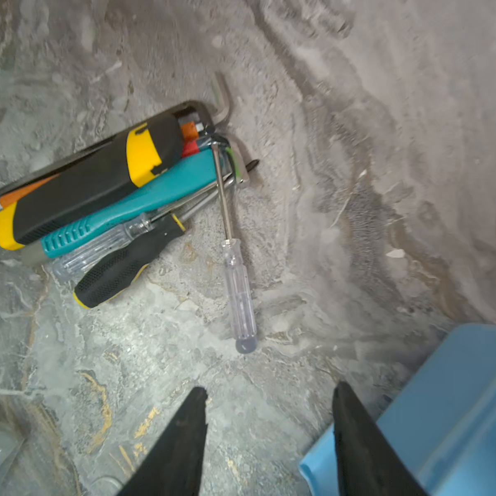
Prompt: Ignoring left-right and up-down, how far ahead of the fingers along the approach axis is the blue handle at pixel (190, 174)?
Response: About 14.8 cm along the axis.

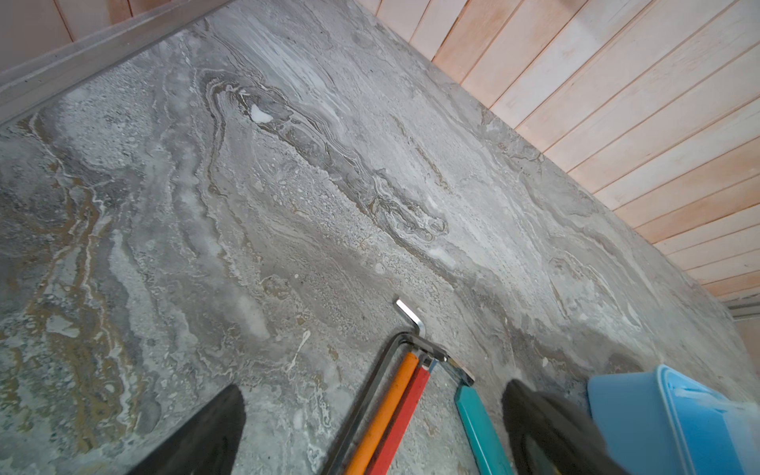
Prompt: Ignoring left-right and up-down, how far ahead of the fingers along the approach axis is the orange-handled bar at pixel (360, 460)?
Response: About 3.7 cm along the axis.

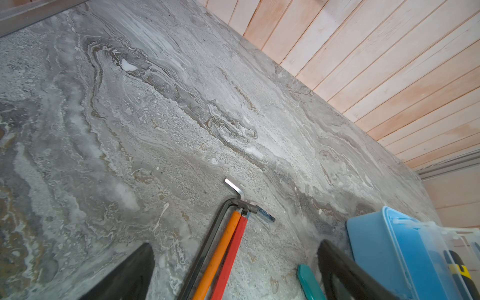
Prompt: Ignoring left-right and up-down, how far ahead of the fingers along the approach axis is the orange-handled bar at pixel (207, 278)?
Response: About 4.1 cm along the axis.

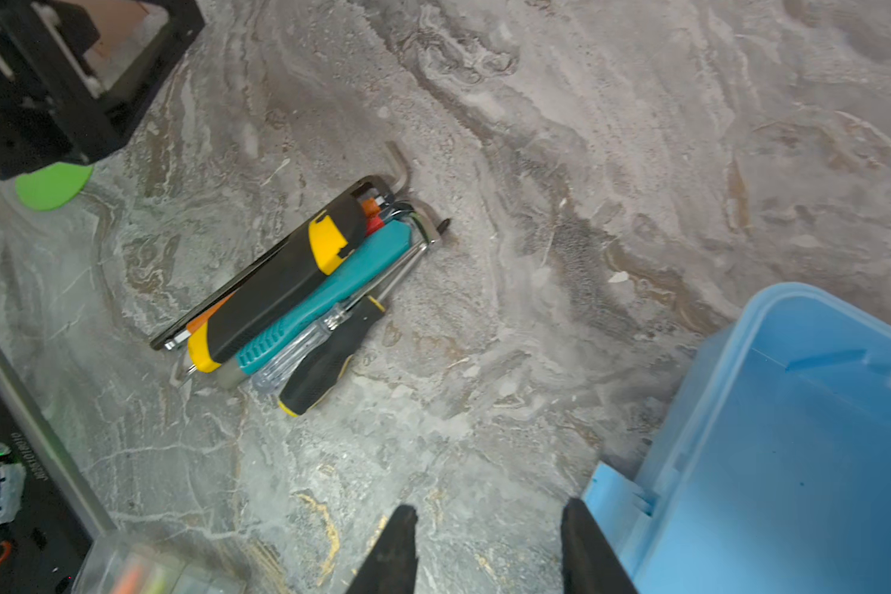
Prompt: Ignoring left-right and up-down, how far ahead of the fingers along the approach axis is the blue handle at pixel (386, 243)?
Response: About 20.6 cm along the axis.

